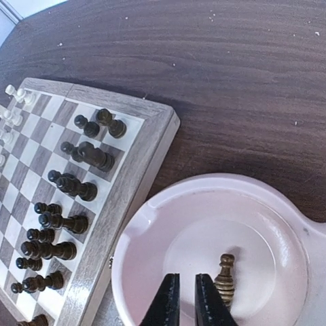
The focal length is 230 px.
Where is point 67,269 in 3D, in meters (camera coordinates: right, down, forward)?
(-0.091, 0.099, 0.188)

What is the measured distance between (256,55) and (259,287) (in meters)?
0.229

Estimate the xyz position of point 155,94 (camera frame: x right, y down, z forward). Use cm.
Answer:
(-0.8, -7.5, 24.4)

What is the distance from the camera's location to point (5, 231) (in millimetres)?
231

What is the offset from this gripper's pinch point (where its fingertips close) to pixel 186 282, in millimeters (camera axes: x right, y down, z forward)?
(8, 44, 78)

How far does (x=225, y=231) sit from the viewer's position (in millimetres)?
174

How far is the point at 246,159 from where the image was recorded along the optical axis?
190 millimetres

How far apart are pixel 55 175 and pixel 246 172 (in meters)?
0.167

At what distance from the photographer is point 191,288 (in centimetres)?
16.9

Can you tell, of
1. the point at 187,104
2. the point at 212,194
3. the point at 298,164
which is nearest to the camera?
the point at 212,194

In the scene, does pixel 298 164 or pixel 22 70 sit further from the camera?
pixel 22 70

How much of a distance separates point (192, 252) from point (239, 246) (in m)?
0.038

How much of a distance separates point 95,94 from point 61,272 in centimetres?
18.6

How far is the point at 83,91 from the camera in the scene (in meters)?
0.248

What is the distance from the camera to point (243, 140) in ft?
0.642

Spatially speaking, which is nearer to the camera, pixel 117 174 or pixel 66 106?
pixel 117 174

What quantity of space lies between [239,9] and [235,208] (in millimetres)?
262

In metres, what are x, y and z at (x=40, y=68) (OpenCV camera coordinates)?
(-0.225, -0.170, 0.357)

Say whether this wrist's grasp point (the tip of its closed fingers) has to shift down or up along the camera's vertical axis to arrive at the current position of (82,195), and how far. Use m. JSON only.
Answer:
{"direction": "up", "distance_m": 0.026}

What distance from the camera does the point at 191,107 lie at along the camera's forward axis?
22.4cm

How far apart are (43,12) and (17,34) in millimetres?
97

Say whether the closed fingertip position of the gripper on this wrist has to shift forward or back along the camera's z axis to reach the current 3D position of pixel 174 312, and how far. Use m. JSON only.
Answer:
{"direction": "back", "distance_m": 0.025}

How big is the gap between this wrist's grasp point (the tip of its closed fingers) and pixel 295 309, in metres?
0.078

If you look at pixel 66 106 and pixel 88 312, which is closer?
pixel 88 312

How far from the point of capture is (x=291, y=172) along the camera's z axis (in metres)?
0.173

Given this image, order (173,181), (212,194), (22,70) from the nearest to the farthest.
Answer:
(212,194)
(173,181)
(22,70)

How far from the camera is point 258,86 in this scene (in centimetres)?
20.7
